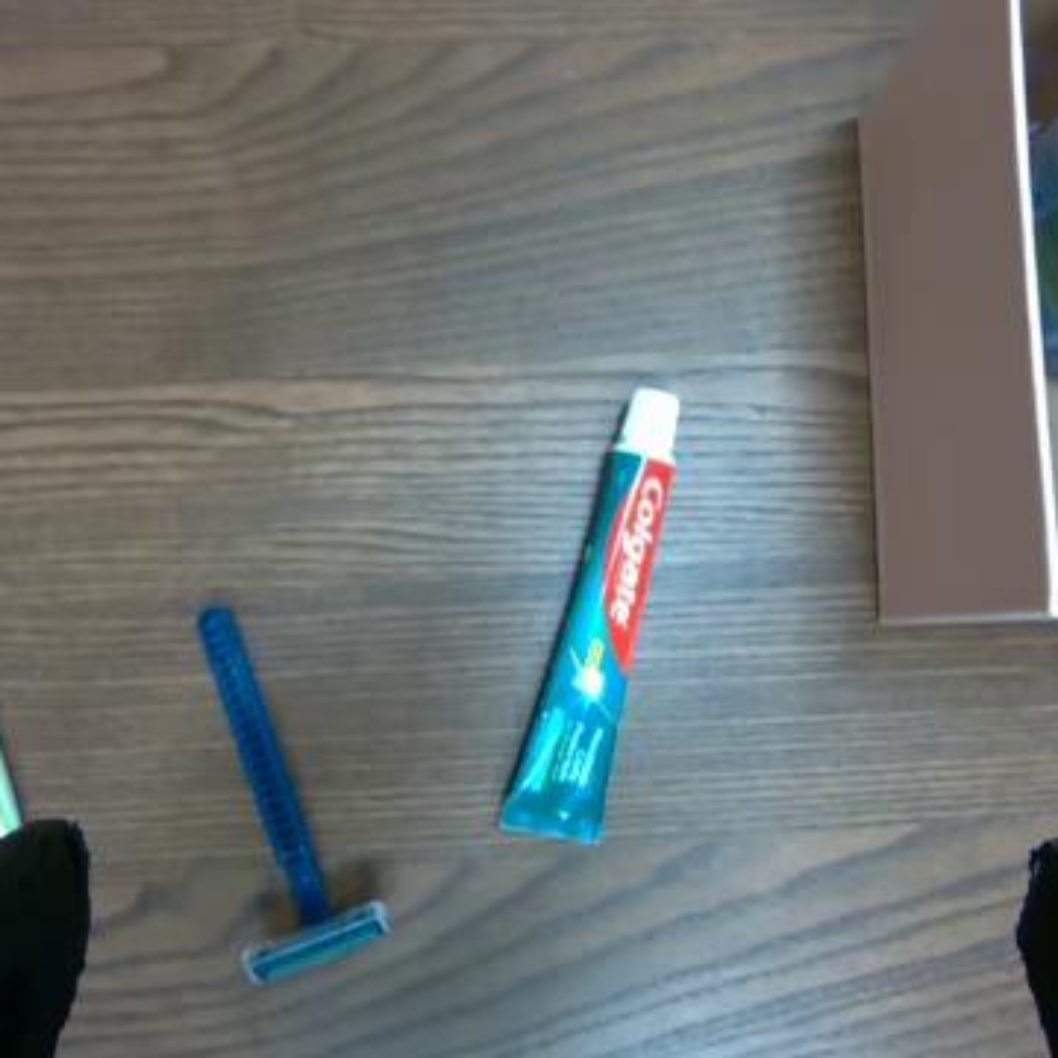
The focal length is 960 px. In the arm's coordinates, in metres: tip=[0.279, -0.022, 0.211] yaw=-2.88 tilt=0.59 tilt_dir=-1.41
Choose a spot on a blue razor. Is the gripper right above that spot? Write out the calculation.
Blue razor: at (333, 936)
Spot straight below the gripper: (510, 724)
Error right in the picture: about -0.052 m
Error up in the picture: about -0.062 m
Picture right, in the arm's axes = (cos(yaw), sin(yaw)) = (cos(-2.88), sin(-2.88)) = (-0.966, -0.259)
Picture up, in the arm's axes = (-sin(yaw), cos(yaw)) = (0.259, -0.966)
Move = error right * picture right + error up * picture up = -0.052 * (-0.966, -0.259) + (-0.062) * (0.259, -0.966) = (0.034, 0.073) m
Target = tip + move = (0.279, -0.022) + (0.034, 0.073) = (0.313, 0.051) m
Distance to move = sqrt(0.034^2 + 0.073^2) = 0.081 m
Lined up (within 0.02 m)? 0.081 >= 0.02, so no
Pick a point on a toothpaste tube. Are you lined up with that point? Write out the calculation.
Toothpaste tube: at (553, 797)
Spot straight below the gripper: (510, 724)
Error right in the picture: about 0.014 m
Error up in the picture: about -0.021 m
Picture right, in the arm's axes = (cos(yaw), sin(yaw)) = (cos(-2.88), sin(-2.88)) = (-0.966, -0.259)
Picture up, in the arm's axes = (-sin(yaw), cos(yaw)) = (0.259, -0.966)
Move = error right * picture right + error up * picture up = 0.014 * (-0.966, -0.259) + (-0.021) * (0.259, -0.966) = (-0.019, 0.017) m
Target = tip + move = (0.279, -0.022) + (-0.019, 0.017) = (0.260, -0.005) m
Distance to move = sqrt((-0.019)^2 + 0.017^2) = 0.025 m
Lined up (within 0.02 m)? 0.025 >= 0.02, so no
